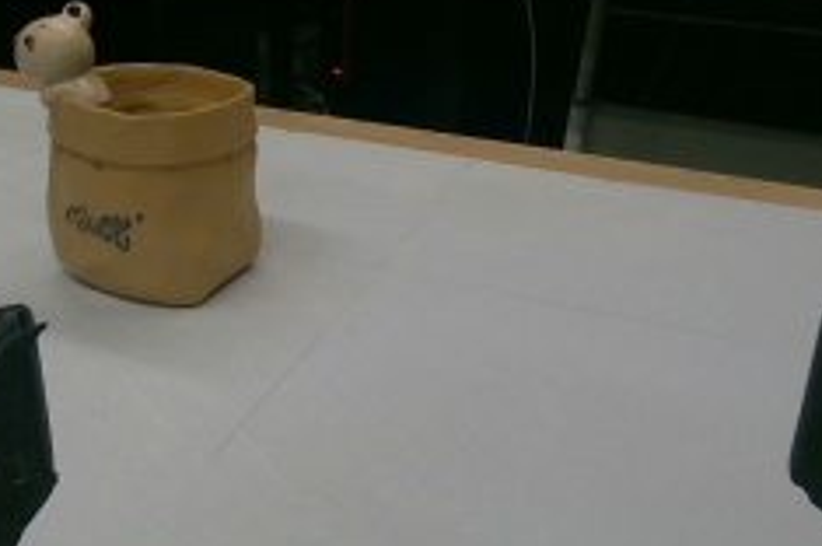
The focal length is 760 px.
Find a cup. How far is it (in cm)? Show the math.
Position in the image: (152, 183)
Edge pixels: (50, 185), (253, 185)
Span in the image = 253 − 50 = 203 px
Real span ≈ 7.7 cm
Distance = focal length × real span ÷ span in the image = 760 × 7.7 ÷ 203 = 28.8 cm
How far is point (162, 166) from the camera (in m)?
0.267
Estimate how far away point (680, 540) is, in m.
0.200
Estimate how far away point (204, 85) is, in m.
0.311
